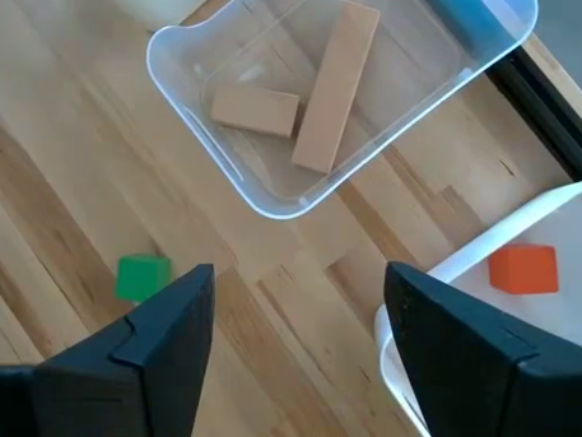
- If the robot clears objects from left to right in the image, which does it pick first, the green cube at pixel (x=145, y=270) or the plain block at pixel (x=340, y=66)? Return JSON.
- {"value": "the green cube"}
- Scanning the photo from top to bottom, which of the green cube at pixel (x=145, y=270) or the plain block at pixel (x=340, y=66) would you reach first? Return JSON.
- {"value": "the plain block"}
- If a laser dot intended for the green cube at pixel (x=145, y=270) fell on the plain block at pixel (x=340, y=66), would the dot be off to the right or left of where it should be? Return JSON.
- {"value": "right"}
